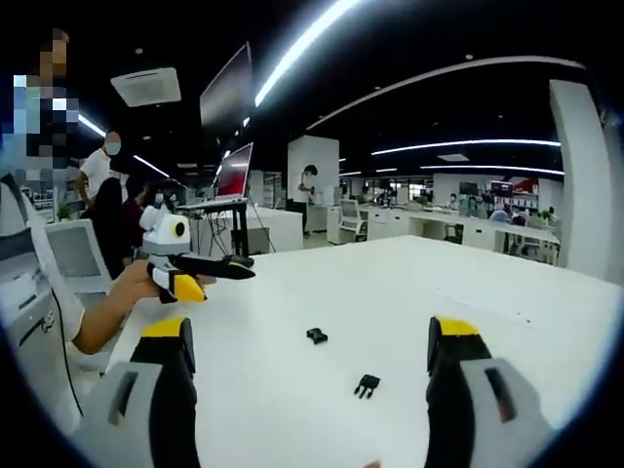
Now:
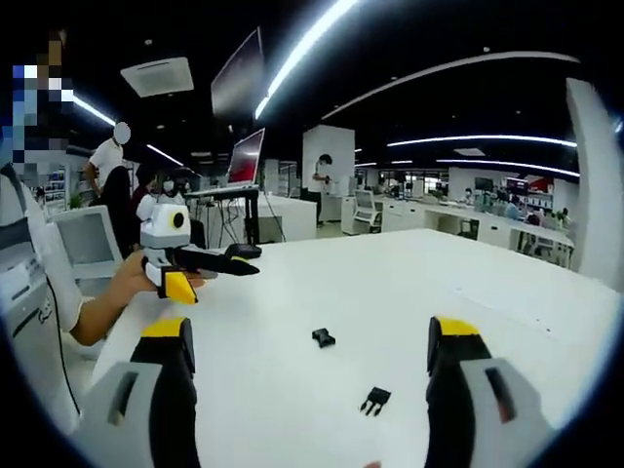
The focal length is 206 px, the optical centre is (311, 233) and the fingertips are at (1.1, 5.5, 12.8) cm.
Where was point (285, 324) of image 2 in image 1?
[280, 325]
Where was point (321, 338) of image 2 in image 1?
[314, 337]
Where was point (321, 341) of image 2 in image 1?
[315, 339]
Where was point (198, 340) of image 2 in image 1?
[197, 342]
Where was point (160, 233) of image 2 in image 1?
[163, 241]
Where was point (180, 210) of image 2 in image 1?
[181, 220]
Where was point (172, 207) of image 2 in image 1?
[173, 217]
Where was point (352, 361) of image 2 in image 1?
[345, 355]
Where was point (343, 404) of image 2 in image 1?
[338, 397]
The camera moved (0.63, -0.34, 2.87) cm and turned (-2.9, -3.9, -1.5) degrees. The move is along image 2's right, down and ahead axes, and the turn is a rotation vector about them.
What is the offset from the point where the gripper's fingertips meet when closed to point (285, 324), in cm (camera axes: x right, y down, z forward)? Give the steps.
In image 1: (280, 325)
Lens distortion: too large to triangulate
Depth ≈ 27.6 cm
Right of the camera ≈ -3.8 cm
Down from the camera ≈ 13.3 cm
Offset = (right, down, depth) - fingertips = (-3.8, 13.3, 27.6) - (1.1, 5.5, 12.8) = (-4.9, 7.8, 14.8) cm
Between the fingers? no
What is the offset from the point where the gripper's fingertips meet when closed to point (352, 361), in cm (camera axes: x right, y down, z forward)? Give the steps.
In image 1: (345, 355)
Lens distortion: too large to triangulate
Depth ≈ 20.6 cm
Right of the camera ≈ 4.9 cm
Down from the camera ≈ 15.2 cm
Offset = (right, down, depth) - fingertips = (4.9, 15.2, 20.6) - (1.1, 5.5, 12.8) = (3.8, 9.7, 7.8) cm
Between the fingers? no
